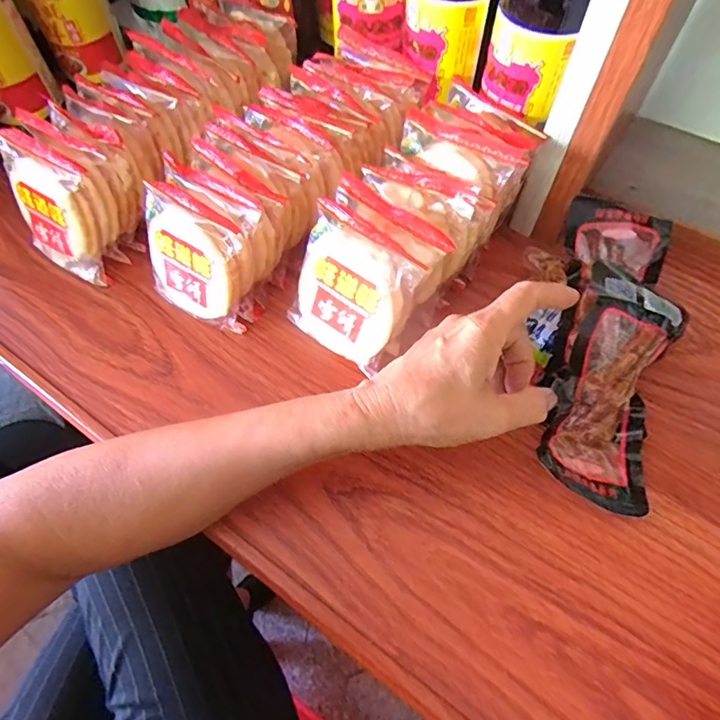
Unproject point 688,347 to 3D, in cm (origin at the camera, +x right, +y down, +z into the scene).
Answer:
(24.9, -0.8, 38.9)

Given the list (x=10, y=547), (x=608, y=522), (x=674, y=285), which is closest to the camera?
(x=10, y=547)

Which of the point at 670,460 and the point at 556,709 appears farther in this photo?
the point at 670,460

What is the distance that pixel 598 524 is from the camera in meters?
0.31

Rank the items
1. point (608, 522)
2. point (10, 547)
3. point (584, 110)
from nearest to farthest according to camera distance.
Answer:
point (10, 547)
point (608, 522)
point (584, 110)

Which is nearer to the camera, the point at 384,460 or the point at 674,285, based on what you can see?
the point at 384,460

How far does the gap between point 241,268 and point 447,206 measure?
14.6 centimetres

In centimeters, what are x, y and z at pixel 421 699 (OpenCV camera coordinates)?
(3.4, 18.7, 26.0)

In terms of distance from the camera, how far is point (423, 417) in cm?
26.1

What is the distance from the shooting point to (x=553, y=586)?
0.29 meters

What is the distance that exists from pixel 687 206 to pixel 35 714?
757 mm

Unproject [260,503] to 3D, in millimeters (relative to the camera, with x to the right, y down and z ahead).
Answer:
(-64, 93, 308)

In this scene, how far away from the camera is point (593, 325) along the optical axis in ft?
1.14

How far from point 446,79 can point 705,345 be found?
290mm

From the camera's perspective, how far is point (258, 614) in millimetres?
998

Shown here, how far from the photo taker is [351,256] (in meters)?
0.33

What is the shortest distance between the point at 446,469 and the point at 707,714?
0.19 metres

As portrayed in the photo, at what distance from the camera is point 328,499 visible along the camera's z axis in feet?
1.02

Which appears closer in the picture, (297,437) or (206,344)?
(297,437)

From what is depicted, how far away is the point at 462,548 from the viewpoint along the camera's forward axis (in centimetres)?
30.0

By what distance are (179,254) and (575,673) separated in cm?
36.4

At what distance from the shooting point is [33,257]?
43.1 cm

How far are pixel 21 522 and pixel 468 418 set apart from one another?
24.6 cm
